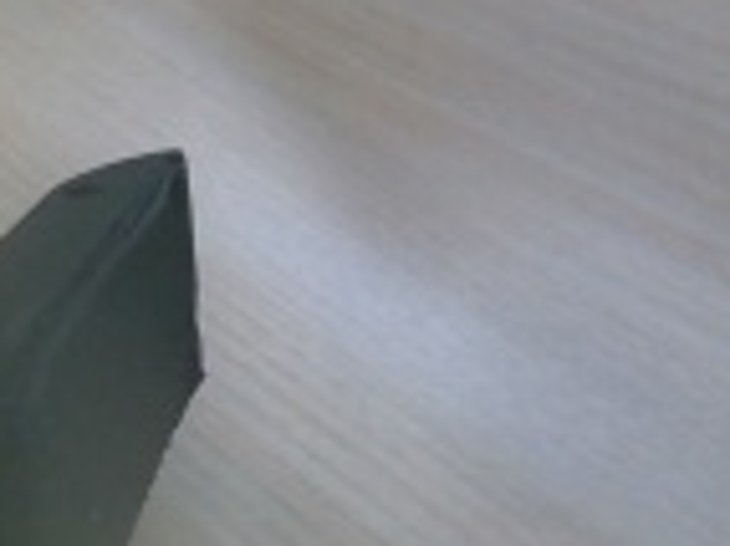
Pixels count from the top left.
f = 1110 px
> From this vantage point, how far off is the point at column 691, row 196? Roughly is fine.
Around 14 cm.
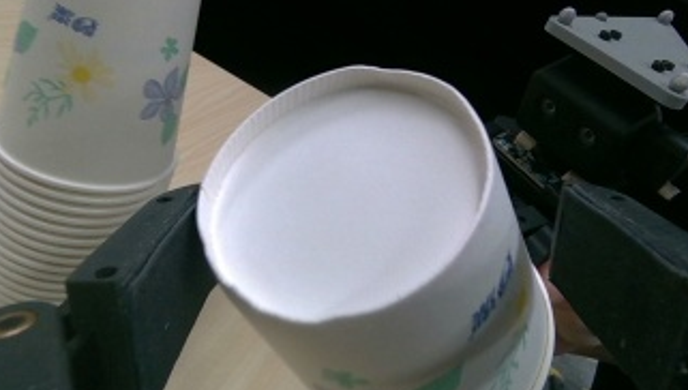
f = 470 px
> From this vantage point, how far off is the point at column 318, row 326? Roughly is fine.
Around 7 cm.
